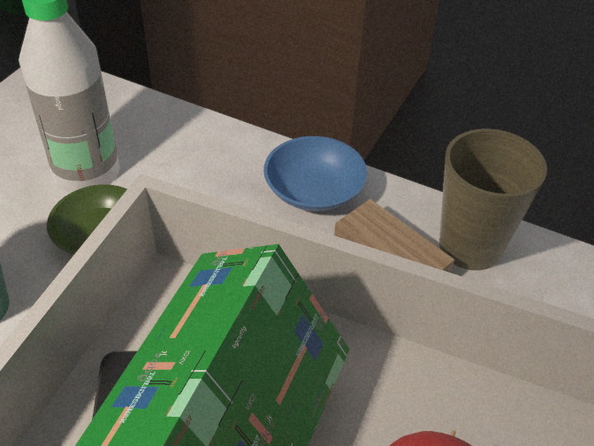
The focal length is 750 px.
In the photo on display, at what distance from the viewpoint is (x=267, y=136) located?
690 millimetres

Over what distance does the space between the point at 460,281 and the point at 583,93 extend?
6.333ft

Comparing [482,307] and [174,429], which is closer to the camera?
[174,429]

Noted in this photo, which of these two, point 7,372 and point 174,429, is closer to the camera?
point 174,429

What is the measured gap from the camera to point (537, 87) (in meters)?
2.23

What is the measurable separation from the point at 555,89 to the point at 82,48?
1.93 m

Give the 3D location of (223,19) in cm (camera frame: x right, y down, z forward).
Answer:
(-17.1, -47.1, 173.6)

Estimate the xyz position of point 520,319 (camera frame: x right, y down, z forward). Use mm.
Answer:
(142, 61, 478)

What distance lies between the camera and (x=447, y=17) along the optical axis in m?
2.48

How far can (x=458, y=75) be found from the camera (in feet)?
7.42

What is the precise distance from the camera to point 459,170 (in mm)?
576

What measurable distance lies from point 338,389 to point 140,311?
157 millimetres

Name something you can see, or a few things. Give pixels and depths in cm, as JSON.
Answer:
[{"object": "bowl", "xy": [315, 173], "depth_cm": 65.3}, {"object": "cup", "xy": [482, 212], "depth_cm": 53.1}, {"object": "bottle", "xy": [67, 97], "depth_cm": 56.1}]

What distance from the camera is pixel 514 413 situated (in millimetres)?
501

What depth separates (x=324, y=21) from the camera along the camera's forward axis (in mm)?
1607

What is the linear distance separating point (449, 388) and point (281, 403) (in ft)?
0.46

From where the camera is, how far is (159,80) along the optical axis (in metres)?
1.98
